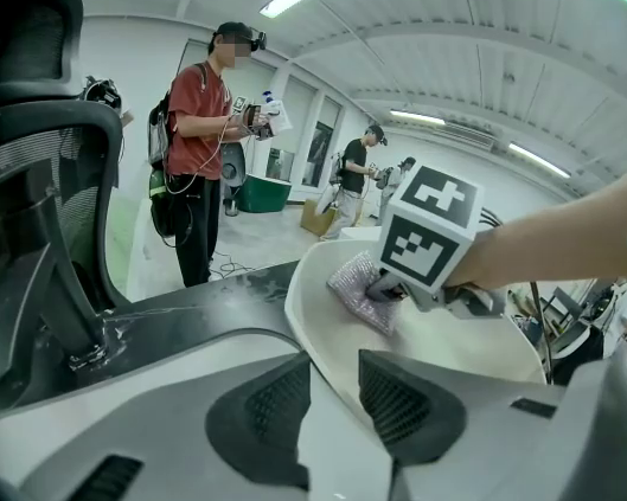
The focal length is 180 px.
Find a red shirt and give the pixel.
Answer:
(196, 155)

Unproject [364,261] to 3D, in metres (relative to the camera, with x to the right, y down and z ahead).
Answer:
(0.079, 0.016, 0.270)

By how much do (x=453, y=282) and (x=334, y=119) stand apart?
4.748 m

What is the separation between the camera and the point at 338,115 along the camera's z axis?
12.056ft

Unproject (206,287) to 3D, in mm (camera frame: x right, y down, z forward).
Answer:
(-168, 55, 260)

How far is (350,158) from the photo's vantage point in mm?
1868

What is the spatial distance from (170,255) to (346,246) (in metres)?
1.840

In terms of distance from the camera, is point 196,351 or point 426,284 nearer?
point 426,284

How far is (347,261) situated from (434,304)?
0.147m

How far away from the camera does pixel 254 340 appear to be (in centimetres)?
20.1

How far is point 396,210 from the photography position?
11.1 cm

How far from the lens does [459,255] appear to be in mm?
93

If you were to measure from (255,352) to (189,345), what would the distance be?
8.0 cm

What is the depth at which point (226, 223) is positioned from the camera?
2.317 metres

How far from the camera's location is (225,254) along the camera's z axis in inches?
67.27

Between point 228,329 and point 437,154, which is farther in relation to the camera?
point 437,154

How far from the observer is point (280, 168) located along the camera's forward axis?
358.4 centimetres

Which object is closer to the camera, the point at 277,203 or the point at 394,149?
the point at 277,203
